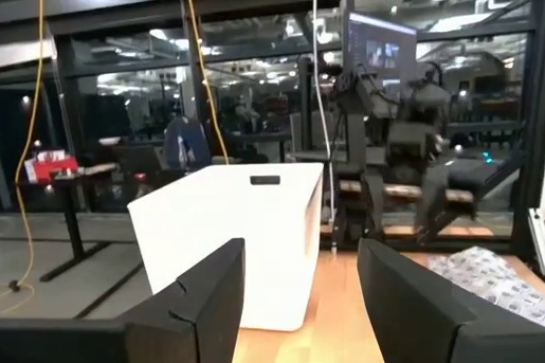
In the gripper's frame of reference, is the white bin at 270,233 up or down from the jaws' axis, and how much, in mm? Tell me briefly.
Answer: Move 166 mm down.
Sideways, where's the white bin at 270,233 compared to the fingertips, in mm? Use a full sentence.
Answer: Centering the tool tip on the white bin at 270,233 calls for a sideways translation of 8 mm left.
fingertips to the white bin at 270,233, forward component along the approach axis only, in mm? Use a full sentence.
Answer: In the gripper's forward direction, the gap from the tips to the white bin at 270,233 measures 348 mm.
